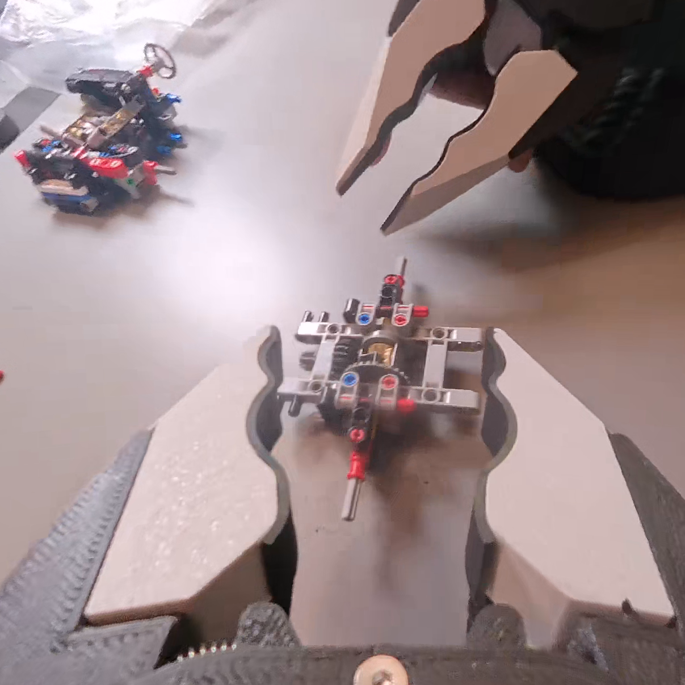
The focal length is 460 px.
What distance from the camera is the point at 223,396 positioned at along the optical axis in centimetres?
10.3

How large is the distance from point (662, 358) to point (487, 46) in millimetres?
165

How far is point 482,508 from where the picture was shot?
0.072m

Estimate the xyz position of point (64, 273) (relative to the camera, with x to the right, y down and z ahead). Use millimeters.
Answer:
(-164, -39, 298)

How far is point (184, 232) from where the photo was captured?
11.88 inches

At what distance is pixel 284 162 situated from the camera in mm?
329

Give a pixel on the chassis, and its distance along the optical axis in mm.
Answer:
[99, 146], 327 mm

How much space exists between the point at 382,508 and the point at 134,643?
5.03 inches

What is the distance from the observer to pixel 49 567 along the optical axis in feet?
0.224

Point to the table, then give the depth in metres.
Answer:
(665, 358), 0.188 metres

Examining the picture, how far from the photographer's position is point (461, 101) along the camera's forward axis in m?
0.246

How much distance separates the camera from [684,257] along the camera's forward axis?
0.218 meters

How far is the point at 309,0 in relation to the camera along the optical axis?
48.8 centimetres

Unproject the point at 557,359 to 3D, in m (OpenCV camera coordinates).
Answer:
(0.099, 0.009, 0.198)
